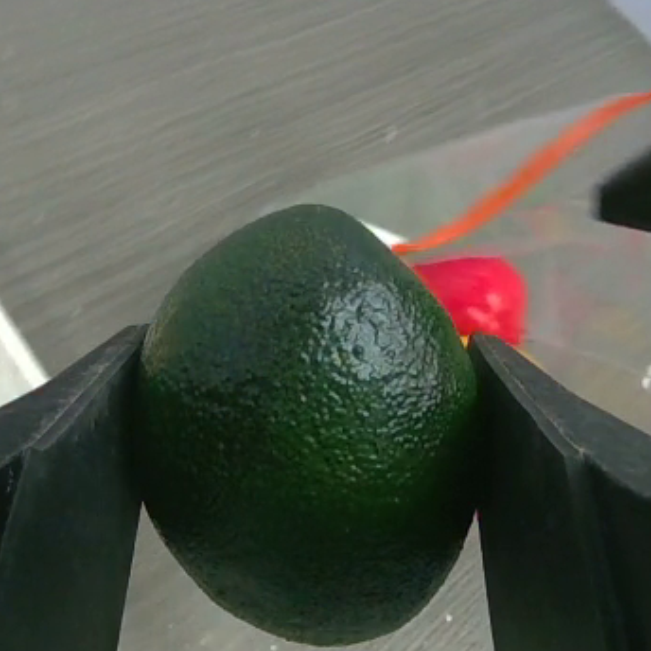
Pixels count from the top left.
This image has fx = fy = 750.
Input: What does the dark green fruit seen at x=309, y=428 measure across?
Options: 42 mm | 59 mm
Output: 59 mm
